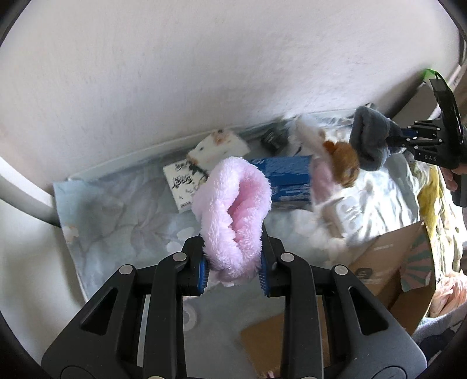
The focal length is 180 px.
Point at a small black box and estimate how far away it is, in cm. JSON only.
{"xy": [273, 137], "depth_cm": 29.4}
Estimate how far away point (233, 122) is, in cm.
24.3
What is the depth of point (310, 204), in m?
0.21
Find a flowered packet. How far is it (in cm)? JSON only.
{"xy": [219, 147], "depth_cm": 24.3}
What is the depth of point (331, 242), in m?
0.26
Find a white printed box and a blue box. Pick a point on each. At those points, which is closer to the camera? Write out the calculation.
White printed box: pixel (184, 182), depth ≈ 23.6 cm
Blue box: pixel (289, 178), depth ≈ 21.1 cm
Depths: 21.1 < 23.6
Closer: blue box
